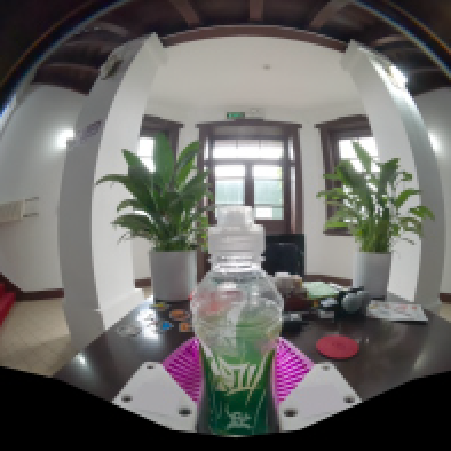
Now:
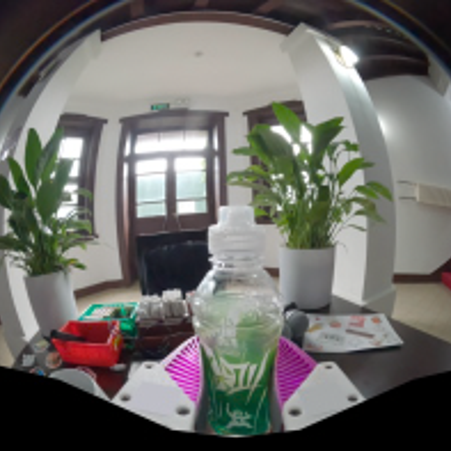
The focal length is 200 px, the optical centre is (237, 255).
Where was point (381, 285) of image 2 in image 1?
[429, 296]
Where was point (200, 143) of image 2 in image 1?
[276, 152]
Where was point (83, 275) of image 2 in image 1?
hidden
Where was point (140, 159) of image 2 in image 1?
[219, 163]
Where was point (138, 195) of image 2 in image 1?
[217, 198]
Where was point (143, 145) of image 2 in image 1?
[221, 150]
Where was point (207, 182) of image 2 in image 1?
[283, 190]
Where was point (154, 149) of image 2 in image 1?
[232, 156]
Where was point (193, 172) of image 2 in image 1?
[270, 180]
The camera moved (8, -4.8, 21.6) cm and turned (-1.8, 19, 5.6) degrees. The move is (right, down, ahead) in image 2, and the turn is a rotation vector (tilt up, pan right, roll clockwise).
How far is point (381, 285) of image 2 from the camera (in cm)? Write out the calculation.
Match in image 1: (429, 296)
Lens distortion: too large to triangulate
Depth ≈ 110.1 cm
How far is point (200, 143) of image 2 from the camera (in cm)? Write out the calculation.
Match in image 1: (276, 152)
Lens distortion: too large to triangulate
Depth ≈ 327.4 cm
